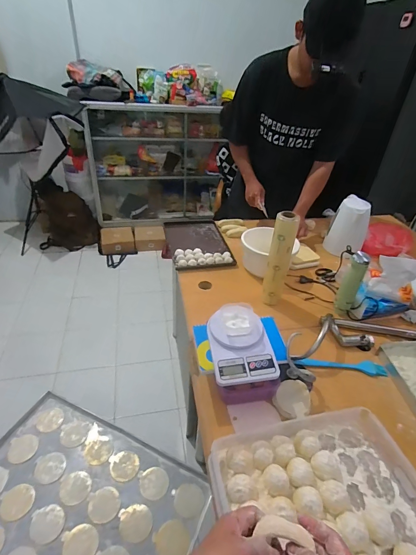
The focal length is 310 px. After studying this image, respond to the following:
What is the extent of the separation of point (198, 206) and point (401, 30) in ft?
5.984

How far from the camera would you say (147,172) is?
263.2 centimetres

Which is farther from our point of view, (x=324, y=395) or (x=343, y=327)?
(x=343, y=327)

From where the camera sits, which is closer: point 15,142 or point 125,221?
point 15,142

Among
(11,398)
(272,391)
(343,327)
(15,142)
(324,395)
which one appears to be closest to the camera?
(272,391)

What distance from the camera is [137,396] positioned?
1549mm

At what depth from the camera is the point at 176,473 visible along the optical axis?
854 mm

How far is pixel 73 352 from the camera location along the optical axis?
5.722 feet

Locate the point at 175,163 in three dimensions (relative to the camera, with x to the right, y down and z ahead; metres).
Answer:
(-0.280, -0.996, 2.670)

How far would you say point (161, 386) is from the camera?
1598 mm

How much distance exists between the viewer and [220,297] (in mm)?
1069

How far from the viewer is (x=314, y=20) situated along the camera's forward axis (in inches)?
37.26

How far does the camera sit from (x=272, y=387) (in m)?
0.724

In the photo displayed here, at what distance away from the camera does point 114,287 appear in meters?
2.188

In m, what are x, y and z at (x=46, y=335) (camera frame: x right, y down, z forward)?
(-0.951, 0.342, 1.806)

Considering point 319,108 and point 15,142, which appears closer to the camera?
point 319,108

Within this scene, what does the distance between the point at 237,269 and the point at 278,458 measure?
673mm

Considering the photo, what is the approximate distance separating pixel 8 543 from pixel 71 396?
78.8 cm

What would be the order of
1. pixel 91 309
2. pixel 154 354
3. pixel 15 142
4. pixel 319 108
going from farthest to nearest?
1. pixel 15 142
2. pixel 91 309
3. pixel 154 354
4. pixel 319 108

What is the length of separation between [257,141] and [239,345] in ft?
3.398

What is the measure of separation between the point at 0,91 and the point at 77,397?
1.992 metres

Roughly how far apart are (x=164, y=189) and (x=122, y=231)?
0.539 meters

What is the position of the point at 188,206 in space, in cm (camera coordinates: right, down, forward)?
(-18.2, -66.5, 286.4)
